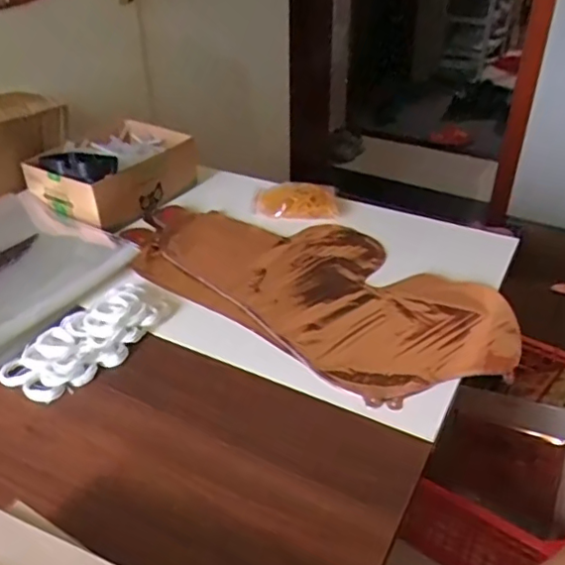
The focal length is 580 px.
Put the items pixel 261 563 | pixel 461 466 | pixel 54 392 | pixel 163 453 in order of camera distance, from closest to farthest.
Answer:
pixel 261 563 < pixel 163 453 < pixel 54 392 < pixel 461 466

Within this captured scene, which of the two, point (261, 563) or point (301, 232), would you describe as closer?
point (261, 563)

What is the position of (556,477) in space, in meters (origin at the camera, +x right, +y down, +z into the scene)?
(0.363, 0.258, 0.772)

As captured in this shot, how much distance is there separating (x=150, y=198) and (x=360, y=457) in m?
0.447

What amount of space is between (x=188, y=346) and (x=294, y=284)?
0.529 feet

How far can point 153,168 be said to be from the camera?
711mm

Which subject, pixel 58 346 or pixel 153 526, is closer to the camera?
pixel 153 526

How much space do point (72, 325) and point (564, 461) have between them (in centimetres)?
63.9

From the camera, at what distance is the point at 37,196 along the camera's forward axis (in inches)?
28.06

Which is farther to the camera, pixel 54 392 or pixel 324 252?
pixel 324 252

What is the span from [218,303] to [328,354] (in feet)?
0.456

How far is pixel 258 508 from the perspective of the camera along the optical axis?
0.400m

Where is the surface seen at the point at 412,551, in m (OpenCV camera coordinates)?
(0.181, 0.374, 0.809)

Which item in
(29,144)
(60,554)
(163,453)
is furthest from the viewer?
(29,144)

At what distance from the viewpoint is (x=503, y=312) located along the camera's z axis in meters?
0.606

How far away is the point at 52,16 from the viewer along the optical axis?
846mm

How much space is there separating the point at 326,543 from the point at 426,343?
10.86 inches

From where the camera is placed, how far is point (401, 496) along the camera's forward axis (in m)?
0.408

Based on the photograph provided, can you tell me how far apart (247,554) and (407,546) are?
0.516 m

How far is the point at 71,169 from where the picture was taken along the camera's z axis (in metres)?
0.652

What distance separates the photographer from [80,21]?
845 mm

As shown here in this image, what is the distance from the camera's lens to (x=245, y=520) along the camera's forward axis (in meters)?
0.394

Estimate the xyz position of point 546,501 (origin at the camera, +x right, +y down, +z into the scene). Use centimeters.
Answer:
(35.4, 29.3, 78.0)
